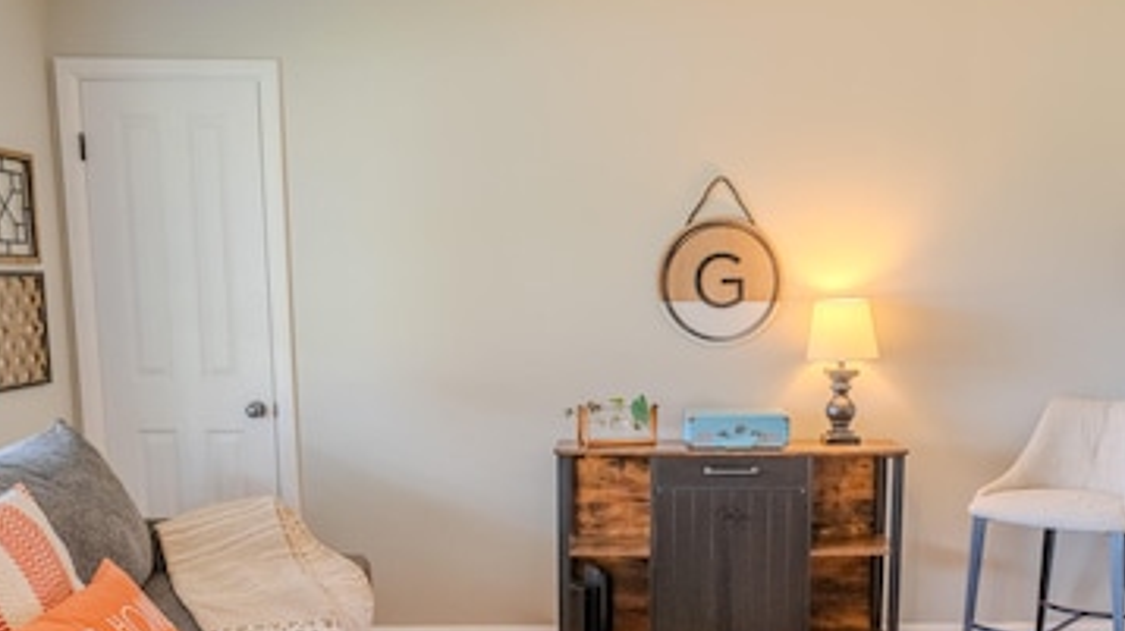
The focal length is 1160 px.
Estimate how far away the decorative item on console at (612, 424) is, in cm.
423.0
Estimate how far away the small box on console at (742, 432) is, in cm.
406.6
